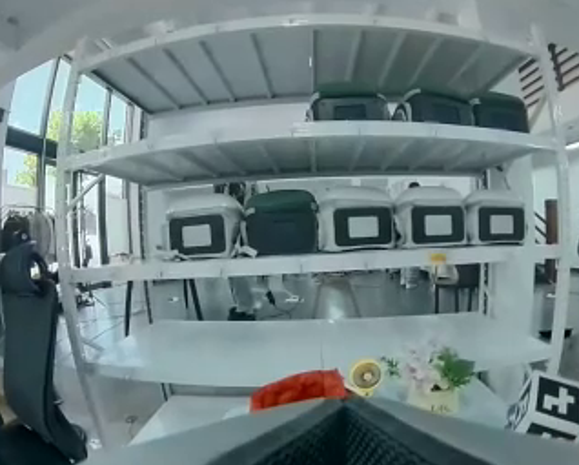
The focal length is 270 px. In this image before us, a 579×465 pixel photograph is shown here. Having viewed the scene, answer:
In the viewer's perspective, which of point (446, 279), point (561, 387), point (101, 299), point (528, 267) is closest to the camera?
point (561, 387)

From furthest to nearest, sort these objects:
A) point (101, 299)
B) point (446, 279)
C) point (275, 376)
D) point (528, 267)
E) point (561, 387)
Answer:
1. point (101, 299)
2. point (446, 279)
3. point (528, 267)
4. point (275, 376)
5. point (561, 387)

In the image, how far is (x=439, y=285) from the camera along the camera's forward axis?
1.711 m

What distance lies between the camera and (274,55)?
1.078 metres

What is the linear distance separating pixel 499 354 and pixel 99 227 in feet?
19.049

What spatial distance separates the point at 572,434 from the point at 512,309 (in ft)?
4.797

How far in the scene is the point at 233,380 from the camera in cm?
86.1

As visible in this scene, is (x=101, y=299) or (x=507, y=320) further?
(x=101, y=299)

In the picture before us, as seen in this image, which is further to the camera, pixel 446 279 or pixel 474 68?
pixel 446 279

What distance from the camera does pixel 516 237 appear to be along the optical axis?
90.5 centimetres

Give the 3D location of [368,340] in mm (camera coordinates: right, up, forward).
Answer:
(334, -465, 1085)

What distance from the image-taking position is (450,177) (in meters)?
1.478

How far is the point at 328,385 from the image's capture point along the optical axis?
42.1 centimetres

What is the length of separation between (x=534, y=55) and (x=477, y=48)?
0.803ft

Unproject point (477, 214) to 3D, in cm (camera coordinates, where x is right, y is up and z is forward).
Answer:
(74.2, 9.0, 93.3)

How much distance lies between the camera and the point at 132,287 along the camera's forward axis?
2168 mm

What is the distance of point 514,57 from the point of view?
846 millimetres

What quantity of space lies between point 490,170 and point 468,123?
0.578 m

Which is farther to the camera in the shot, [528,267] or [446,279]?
[446,279]

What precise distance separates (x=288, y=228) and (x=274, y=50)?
734 millimetres

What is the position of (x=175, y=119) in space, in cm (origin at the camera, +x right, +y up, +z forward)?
(-65.5, 64.4, 151.4)

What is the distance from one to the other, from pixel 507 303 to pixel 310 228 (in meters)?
1.218

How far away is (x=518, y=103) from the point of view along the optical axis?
86.9cm
